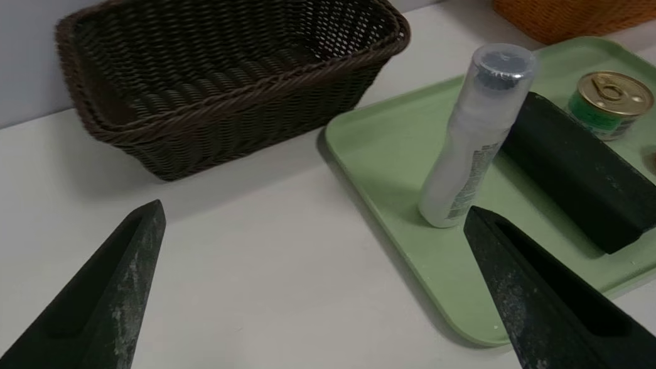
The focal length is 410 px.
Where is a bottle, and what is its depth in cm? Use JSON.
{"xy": [474, 139], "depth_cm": 26.8}
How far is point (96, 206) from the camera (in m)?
0.39
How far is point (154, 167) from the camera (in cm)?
38.0
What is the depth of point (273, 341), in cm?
30.9
